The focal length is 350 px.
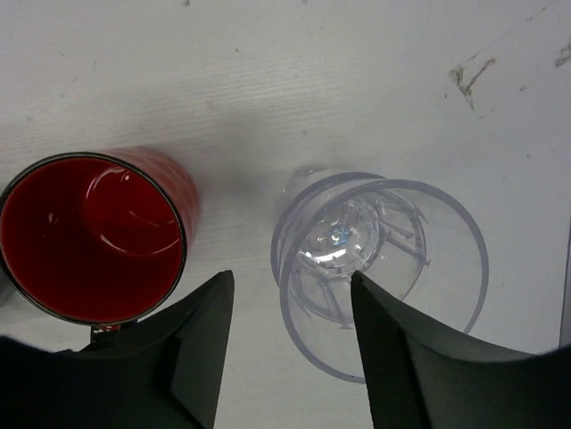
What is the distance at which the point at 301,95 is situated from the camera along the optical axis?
0.24 m

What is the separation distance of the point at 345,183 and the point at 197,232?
0.385 ft

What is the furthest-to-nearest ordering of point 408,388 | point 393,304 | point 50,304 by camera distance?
point 50,304
point 393,304
point 408,388

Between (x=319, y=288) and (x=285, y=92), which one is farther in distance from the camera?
(x=319, y=288)

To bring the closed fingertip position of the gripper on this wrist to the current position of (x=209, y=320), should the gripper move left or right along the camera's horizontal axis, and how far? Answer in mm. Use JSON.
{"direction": "left", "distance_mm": 22}

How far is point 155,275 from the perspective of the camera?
8.81 inches

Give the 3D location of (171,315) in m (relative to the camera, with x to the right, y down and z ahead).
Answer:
(-0.031, 0.024, 0.089)

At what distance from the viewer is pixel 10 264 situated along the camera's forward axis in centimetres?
16.8

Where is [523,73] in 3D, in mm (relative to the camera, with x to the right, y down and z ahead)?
(174, -110, 262)

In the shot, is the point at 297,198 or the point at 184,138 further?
the point at 297,198

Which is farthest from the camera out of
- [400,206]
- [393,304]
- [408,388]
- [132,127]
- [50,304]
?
[400,206]

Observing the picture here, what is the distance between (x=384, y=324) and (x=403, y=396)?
0.66 inches

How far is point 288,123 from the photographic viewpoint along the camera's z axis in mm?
248

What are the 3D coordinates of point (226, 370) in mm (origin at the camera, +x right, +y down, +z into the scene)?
(-57, 128, 298)

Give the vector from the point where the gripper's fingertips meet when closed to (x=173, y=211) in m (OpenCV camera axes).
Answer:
(-0.055, -0.022, 0.017)

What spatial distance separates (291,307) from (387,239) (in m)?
0.10

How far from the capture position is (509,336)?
333mm

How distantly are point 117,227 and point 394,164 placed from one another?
20.9cm

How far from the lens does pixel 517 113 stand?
0.887 ft

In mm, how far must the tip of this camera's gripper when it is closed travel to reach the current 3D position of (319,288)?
147

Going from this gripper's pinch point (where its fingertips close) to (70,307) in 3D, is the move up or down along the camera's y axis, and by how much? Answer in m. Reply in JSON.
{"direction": "down", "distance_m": 0.027}

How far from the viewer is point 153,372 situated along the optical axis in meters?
0.06

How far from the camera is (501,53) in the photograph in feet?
0.84

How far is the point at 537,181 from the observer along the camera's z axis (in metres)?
0.29

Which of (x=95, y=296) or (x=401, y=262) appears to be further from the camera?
(x=401, y=262)

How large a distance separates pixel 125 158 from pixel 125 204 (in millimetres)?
88

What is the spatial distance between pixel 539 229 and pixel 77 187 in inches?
14.33
